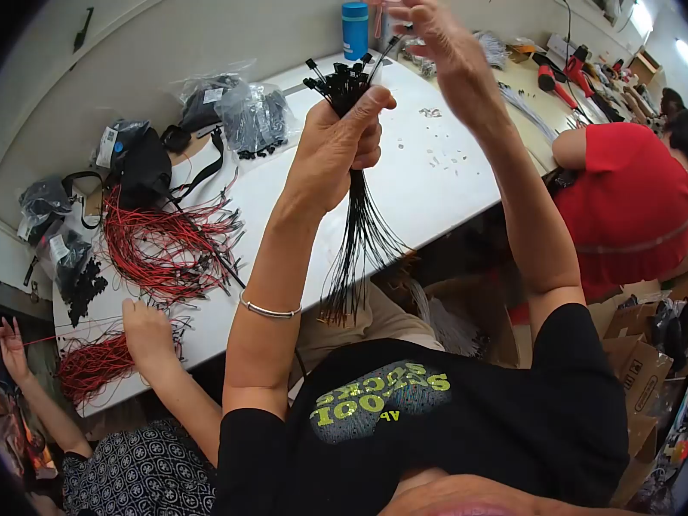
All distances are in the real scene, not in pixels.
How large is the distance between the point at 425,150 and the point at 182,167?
0.52 meters

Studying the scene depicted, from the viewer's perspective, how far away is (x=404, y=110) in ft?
1.62

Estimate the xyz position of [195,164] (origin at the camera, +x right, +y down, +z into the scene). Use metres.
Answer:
(-0.323, -0.202, 0.484)

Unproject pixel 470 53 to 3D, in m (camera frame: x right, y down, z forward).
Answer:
(0.088, -0.149, 0.131)

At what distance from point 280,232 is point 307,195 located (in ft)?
0.13

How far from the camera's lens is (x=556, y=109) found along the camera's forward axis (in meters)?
0.61

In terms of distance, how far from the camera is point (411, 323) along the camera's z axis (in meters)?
0.57

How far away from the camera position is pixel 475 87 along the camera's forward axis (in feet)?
0.46

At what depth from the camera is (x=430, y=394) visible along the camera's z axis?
226 millimetres

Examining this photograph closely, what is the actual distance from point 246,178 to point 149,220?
8.42 inches

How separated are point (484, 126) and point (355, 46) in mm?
602

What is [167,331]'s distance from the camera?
0.980 ft

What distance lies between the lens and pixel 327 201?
0.724 ft

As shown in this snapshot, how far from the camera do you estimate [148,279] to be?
0.40 meters

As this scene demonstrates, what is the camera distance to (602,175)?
0.34 meters

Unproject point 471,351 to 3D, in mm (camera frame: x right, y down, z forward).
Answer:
(523, 385, 957)
